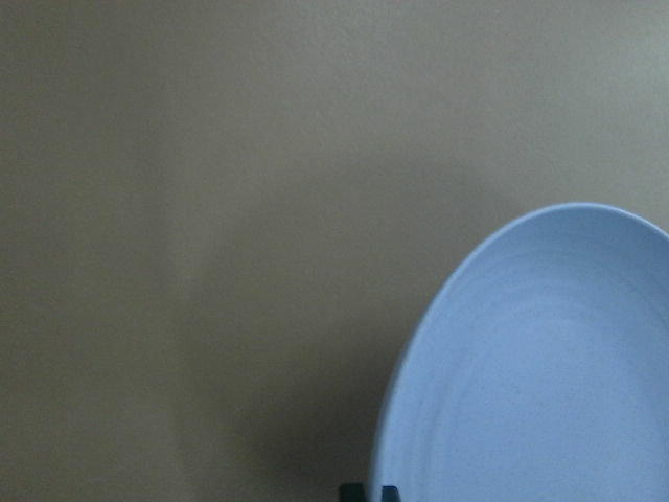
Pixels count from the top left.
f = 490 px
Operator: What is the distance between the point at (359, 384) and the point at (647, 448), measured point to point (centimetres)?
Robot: roughly 13.8 centimetres
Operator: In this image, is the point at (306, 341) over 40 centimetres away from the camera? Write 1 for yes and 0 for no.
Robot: 0
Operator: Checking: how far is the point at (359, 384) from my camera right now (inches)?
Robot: 9.3 inches or so.
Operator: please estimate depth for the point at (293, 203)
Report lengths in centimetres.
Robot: That's 23.1 centimetres.
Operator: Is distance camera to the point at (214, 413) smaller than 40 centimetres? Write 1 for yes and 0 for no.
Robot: 1
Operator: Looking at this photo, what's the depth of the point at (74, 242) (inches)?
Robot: Around 7.7 inches.
